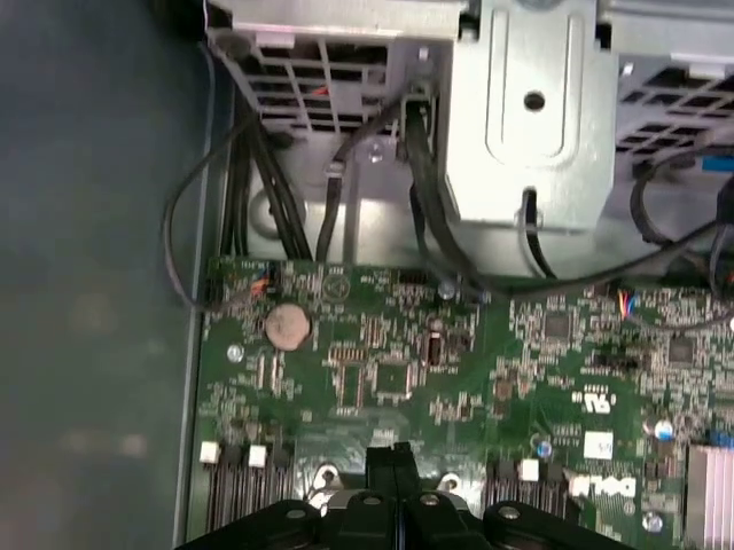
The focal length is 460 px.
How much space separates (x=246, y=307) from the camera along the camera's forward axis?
209 millimetres

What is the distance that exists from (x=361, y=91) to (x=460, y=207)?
0.239 ft

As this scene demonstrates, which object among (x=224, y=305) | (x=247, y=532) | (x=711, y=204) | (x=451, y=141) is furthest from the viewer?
(x=711, y=204)

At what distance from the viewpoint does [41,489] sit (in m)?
0.112

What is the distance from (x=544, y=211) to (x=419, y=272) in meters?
0.086

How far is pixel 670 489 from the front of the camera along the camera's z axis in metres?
0.205

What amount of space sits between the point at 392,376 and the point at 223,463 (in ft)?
0.277

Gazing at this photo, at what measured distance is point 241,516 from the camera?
0.658 ft

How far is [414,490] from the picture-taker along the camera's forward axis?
0.119 m

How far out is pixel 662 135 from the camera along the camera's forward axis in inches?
7.51

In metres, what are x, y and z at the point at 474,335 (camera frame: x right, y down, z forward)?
(0.050, 0.025, 0.208)

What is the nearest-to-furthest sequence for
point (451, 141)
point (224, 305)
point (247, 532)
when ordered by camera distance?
point (247, 532), point (451, 141), point (224, 305)

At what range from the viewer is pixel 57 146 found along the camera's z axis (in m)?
0.110

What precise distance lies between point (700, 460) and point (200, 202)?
0.250m

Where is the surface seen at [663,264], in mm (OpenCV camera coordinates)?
(146, -8, 221)

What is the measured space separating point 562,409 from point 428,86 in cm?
15.2

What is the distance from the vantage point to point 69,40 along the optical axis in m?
0.112

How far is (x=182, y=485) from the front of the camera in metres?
0.200

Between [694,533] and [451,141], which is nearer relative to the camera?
[451,141]

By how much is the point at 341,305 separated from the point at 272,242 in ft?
0.162

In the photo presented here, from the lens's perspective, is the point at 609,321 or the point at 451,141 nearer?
the point at 451,141

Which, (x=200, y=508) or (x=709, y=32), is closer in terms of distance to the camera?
(x=709, y=32)

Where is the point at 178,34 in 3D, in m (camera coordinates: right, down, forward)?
(-0.069, -0.091, 0.168)
